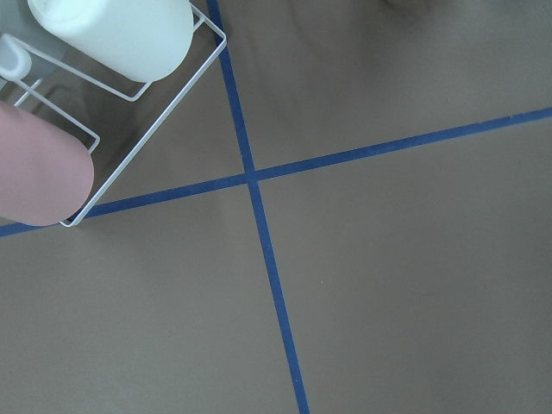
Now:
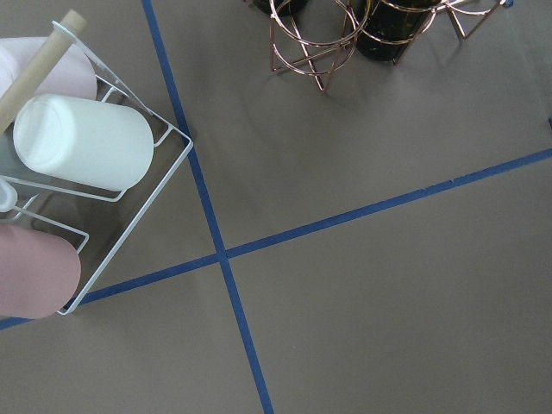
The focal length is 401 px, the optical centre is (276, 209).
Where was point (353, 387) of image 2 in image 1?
[379, 328]
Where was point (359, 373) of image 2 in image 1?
[387, 314]
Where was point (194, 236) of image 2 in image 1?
[221, 152]
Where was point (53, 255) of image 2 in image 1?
[65, 150]
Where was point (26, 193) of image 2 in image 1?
[35, 70]
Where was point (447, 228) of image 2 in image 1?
[498, 168]
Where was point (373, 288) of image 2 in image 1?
[412, 226]
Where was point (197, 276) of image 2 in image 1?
[221, 197]
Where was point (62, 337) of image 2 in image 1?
[64, 252]
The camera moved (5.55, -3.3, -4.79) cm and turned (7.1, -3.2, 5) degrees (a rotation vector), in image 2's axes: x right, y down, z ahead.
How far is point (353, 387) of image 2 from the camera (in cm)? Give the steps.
Match in image 1: (379, 328)
Lens distortion: small
Without the rotation = (379, 328) rotated by (-7.1, 3.2, -5) degrees = (421, 376)
Shift in x = 421 - 353 = 68 px
Pixels from centre = 421 - 276 = 145 px
Depth = (focal length * move right - pixels from centre * move ahead) / shift = (401 * 5.55 - 145 * (-4.79)) / 68 = (2225.55 - (-694.55)) / 68 = 2920.1 / 68 = 42.9 cm
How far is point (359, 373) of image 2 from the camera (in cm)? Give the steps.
Match in image 1: (387, 314)
Lens distortion: small
Without the rotation = (387, 314) rotated by (-7.1, 3.2, -5) degrees = (428, 360)
Shift in x = 428 - 359 = 69 px
Pixels from centre = 428 - 276 = 152 px
Depth = (focal length * move right - pixels from centre * move ahead) / shift = (401 * 5.55 - 152 * (-4.79)) / 69 = (2225.55 - (-728.08)) / 69 = 2953.63 / 69 = 42.8 cm
